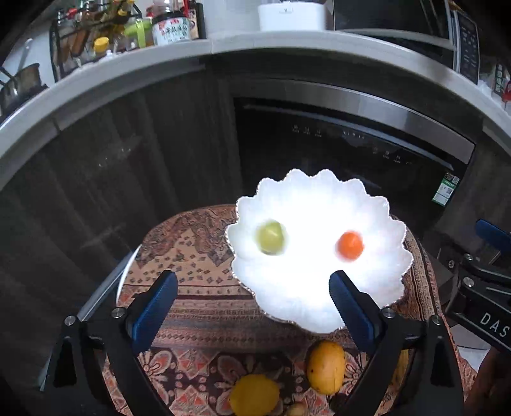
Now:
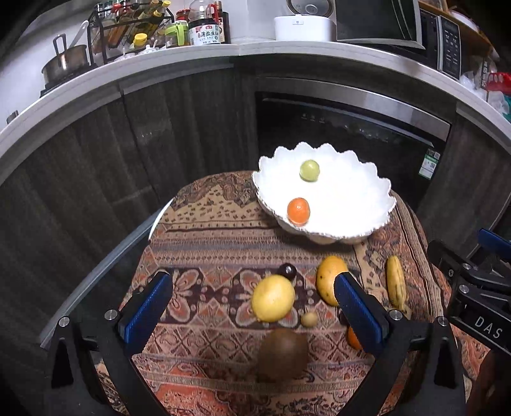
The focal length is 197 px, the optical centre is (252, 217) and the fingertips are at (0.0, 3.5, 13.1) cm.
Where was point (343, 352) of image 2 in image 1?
out of view
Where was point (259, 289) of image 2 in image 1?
[237, 392]
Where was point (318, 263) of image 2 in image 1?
[310, 344]
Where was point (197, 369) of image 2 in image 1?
out of view
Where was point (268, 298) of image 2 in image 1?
[246, 405]
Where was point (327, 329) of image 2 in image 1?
[315, 415]
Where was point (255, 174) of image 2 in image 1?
[230, 227]
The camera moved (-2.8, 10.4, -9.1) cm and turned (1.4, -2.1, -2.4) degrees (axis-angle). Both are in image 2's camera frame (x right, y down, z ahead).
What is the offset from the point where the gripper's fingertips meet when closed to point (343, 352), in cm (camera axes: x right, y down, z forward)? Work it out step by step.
Same point in image 1: out of view, so can't triangulate
Estimated depth ≈ 19.4 cm
Right of the camera ≈ 12.0 cm
Down from the camera ≈ 17.8 cm
From the fingertips = (right, down, depth) − fingertips = (12.0, 17.8, 19.4) − (0.0, 3.5, 13.1) = (12.0, 14.3, 6.3) cm
Between the fingers? no
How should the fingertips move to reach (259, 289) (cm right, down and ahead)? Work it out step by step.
Same point in image 1: (237, 392)
Lens distortion: too large to triangulate
Estimated depth ≈ 23.3 cm
Right of the camera ≈ 0.8 cm
Down from the camera ≈ 8.9 cm
From the fingertips = (right, down, depth) − fingertips = (0.8, 8.9, 23.3) − (0.0, 3.5, 13.1) = (0.8, 5.4, 10.2) cm
Between the fingers? no
